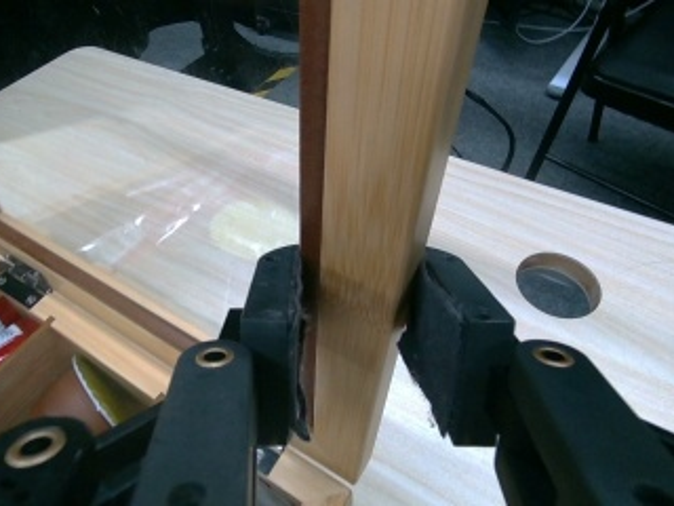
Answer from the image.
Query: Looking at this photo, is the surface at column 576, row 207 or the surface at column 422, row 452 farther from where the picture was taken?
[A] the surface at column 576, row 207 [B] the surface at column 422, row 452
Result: A
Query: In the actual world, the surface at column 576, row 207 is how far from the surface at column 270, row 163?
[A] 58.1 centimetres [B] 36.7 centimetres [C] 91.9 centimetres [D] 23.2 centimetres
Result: D
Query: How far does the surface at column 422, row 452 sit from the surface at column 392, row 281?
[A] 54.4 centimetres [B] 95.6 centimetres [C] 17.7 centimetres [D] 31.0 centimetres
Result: C
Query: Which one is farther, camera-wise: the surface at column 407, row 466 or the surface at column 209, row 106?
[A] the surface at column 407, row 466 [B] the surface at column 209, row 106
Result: B
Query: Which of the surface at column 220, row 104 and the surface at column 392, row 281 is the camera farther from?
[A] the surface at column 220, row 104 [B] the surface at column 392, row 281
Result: A
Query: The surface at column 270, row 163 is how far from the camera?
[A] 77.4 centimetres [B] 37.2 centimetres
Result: B
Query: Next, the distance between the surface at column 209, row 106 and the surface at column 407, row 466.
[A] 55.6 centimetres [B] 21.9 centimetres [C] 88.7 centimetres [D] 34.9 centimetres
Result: D
